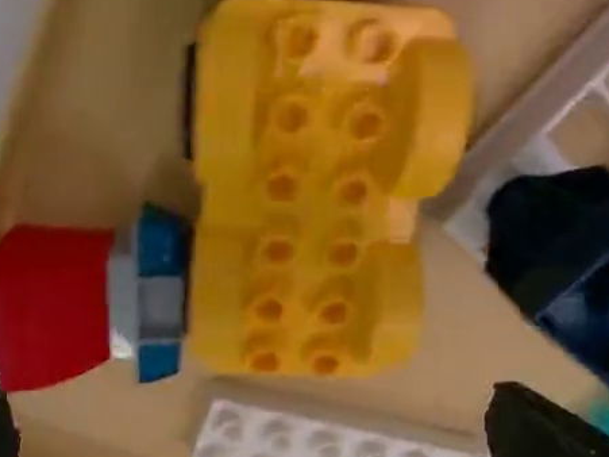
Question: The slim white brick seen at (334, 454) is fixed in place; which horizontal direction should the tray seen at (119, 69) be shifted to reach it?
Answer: right

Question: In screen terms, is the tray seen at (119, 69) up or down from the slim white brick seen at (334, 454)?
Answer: up

